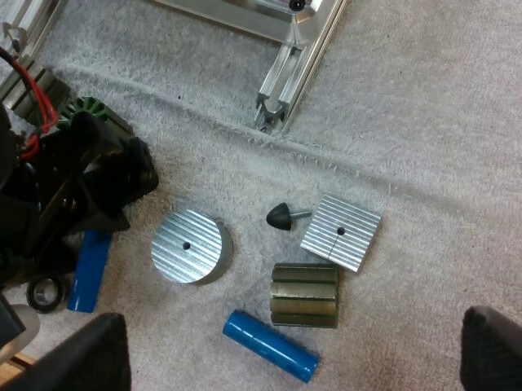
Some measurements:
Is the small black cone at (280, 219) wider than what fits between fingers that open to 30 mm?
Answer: nope
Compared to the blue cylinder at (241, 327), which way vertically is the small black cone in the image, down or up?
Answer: up
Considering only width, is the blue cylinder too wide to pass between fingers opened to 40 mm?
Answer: nope
